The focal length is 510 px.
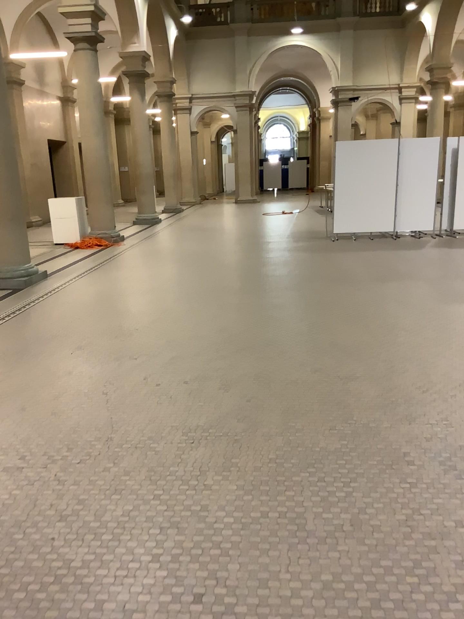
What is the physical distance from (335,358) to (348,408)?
0.87 meters

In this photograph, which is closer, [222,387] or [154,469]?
[154,469]

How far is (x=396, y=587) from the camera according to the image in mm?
1870

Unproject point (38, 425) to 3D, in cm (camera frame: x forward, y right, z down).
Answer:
(318, -119, 76)

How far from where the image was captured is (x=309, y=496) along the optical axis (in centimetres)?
240

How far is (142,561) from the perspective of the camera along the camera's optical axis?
6.68ft

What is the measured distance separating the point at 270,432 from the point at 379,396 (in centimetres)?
86

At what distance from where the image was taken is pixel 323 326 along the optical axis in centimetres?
481

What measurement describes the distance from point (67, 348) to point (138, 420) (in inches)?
63.7

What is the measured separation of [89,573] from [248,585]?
62 cm

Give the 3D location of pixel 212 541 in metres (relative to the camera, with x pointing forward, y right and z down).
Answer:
(2.13, -0.08, 0.99)

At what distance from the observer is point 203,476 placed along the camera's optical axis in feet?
8.49

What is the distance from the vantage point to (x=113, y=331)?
4926mm

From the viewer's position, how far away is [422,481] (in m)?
2.49

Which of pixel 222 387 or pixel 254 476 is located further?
pixel 222 387

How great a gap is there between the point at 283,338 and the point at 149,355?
1.18 meters

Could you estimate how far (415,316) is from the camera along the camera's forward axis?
4.95 metres

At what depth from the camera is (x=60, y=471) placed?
268 centimetres

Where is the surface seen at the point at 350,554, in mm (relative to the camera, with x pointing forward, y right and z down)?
(2037, 474, 995)

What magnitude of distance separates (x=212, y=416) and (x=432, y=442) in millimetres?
1287
